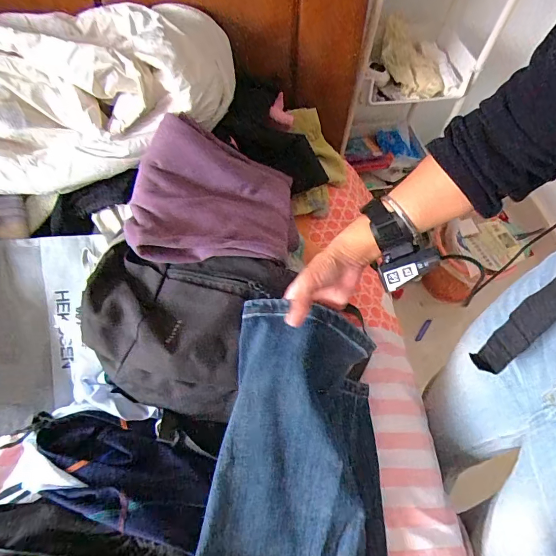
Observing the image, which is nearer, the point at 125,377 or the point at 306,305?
the point at 306,305

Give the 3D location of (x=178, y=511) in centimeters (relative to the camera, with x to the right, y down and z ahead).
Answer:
(-10.7, 25.1, 41.8)

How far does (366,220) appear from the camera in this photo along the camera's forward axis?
1.400 feet

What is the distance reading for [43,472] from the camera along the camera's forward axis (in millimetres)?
446

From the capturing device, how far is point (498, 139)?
13.90 inches

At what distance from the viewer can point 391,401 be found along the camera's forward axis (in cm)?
58.5

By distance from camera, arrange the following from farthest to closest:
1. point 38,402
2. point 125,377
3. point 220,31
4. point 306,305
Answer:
point 220,31
point 38,402
point 125,377
point 306,305

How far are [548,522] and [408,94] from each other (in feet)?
2.650

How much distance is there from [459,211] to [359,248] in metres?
0.108

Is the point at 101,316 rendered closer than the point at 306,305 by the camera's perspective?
No

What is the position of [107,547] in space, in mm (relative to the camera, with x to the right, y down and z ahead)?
(-176, 279, 401)

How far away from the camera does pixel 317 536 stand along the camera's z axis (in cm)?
43.2

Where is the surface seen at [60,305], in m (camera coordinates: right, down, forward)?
(-0.315, 0.040, 0.564)

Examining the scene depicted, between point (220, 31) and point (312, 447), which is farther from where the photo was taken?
point (220, 31)

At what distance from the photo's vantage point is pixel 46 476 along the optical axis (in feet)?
1.453

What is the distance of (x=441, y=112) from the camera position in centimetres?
109.3

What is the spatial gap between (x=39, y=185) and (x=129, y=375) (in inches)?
12.10

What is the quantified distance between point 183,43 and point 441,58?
0.712 m

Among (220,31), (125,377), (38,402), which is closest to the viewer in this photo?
(125,377)

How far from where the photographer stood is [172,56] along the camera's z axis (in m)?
0.525

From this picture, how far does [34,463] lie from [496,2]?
1.270 m

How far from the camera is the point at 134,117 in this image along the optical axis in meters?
0.545

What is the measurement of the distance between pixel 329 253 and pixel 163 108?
327mm
